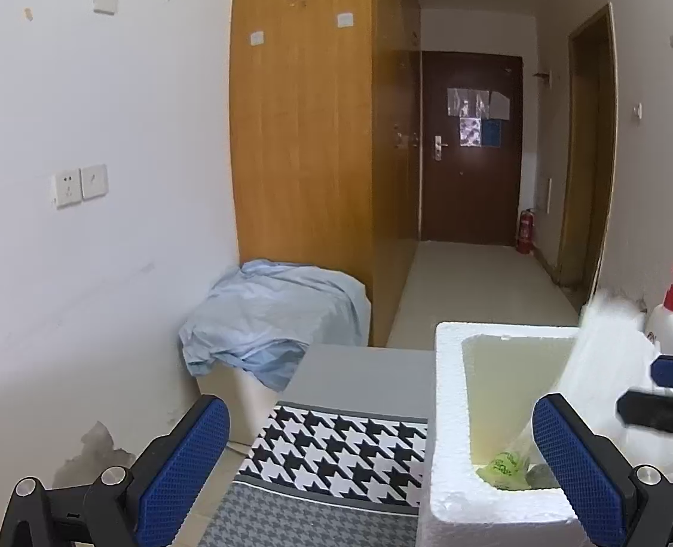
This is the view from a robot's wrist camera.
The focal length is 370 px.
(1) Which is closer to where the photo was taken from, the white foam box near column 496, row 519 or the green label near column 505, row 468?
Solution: That's the white foam box.
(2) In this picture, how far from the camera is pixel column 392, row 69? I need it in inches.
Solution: The depth is 64.8 in.
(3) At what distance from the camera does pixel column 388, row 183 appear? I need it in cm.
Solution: Pixel column 388, row 183 sits about 170.8 cm away.
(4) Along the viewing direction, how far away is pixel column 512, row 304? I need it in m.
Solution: The depth is 2.307 m.
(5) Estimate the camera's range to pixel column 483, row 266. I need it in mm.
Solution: Roughly 3031 mm.
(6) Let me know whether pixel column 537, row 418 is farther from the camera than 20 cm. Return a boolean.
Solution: false
